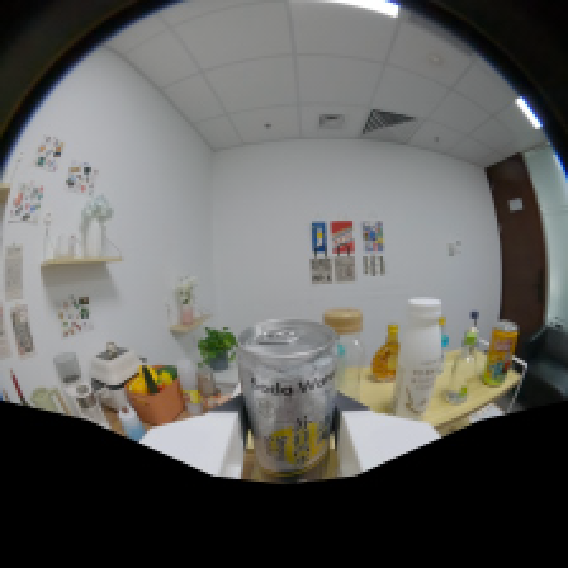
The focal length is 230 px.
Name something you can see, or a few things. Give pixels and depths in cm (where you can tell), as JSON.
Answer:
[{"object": "silver soda water can", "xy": [290, 399]}, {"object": "green-capped bottle", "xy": [472, 338]}, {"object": "yellow bottle", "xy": [386, 356], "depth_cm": 30.5}, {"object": "white bottle", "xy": [424, 356], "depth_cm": 18.4}, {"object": "pale wooden table", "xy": [472, 404]}, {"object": "terracotta pot", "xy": [158, 401], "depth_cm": 55.5}]

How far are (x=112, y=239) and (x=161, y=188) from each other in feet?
1.83

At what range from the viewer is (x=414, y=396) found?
18.8cm

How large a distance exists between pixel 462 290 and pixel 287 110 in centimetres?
252.8

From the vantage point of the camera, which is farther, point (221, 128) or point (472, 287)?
point (472, 287)

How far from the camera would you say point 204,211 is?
186.6 cm

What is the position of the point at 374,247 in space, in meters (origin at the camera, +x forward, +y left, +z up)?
(1.925, -0.835, 0.357)

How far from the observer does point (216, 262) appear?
2.08 metres

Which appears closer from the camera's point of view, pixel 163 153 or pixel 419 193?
pixel 163 153

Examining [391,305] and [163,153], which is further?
[391,305]

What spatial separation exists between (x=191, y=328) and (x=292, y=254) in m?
1.11

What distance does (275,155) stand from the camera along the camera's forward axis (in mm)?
1942

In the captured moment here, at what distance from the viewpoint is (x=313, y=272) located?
6.558 ft

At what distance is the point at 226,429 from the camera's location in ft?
0.24

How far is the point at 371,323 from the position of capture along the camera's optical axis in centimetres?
199.8

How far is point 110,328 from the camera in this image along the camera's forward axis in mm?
764

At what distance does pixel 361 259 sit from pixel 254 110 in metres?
1.63

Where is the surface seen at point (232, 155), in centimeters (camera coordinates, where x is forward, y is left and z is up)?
(197.7, 54.2, 135.0)
